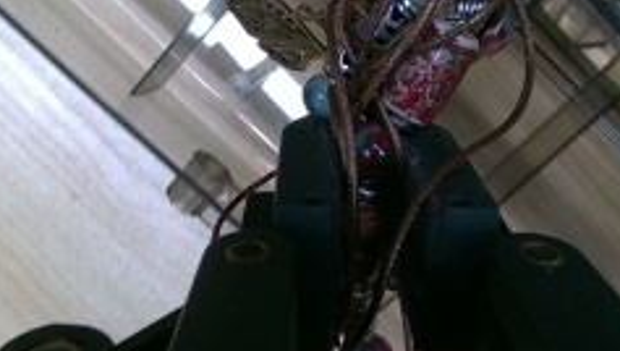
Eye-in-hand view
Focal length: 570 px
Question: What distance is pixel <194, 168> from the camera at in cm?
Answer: About 16.7 cm

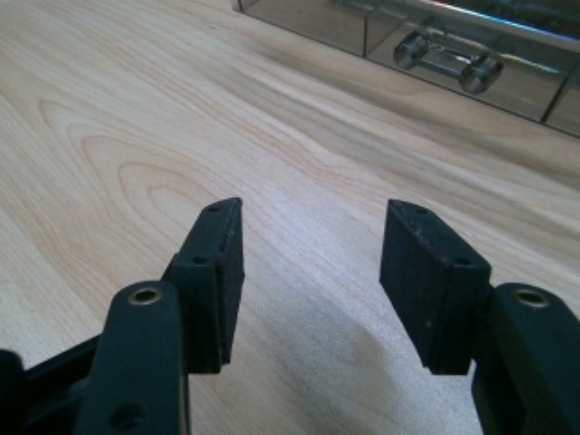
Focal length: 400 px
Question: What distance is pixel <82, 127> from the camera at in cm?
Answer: About 18.7 cm

